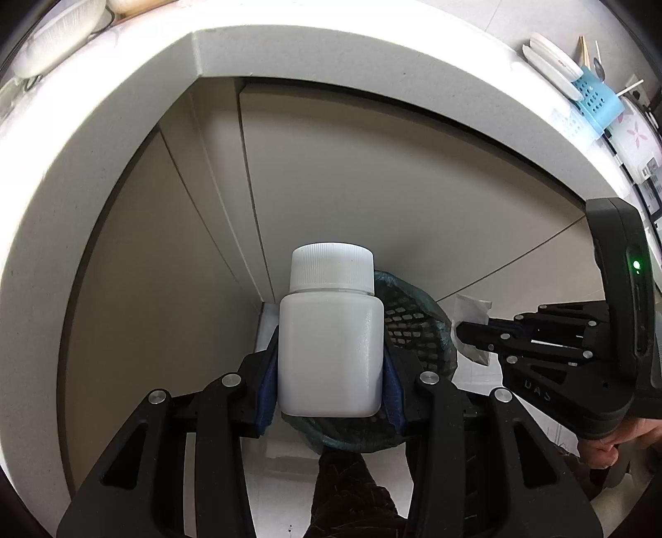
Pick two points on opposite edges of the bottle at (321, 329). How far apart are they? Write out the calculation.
Real size: about 3.9 cm
Endpoints: (278, 329), (383, 331)
Apparent size = sqrt((383 - 278)^2 + (331 - 329)^2) = 105 px
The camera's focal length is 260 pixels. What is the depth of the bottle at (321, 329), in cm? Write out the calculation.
Depth = focal length * real size / apparent size = 260 * 3.9 / 105 = 9.7 cm
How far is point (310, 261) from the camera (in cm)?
9.8
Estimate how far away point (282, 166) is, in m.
0.226
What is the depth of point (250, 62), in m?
0.110
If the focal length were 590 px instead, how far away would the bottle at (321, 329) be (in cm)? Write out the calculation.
Depth = focal length * real size / apparent size = 590 * 3.9 / 105 = 21.9 cm
